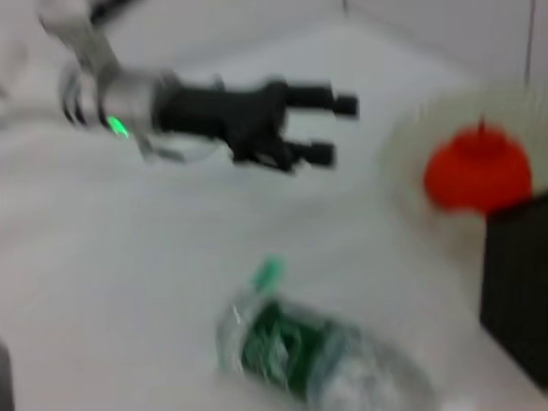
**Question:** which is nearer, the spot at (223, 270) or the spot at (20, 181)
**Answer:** spot at (223, 270)

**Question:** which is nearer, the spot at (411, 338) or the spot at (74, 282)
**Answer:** spot at (411, 338)

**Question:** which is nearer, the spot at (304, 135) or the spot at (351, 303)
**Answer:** spot at (351, 303)

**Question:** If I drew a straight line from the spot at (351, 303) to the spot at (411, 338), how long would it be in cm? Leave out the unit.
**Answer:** 6

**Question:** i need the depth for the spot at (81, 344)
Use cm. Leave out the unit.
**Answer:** 47

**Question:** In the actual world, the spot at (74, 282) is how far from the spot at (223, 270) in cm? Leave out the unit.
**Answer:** 14

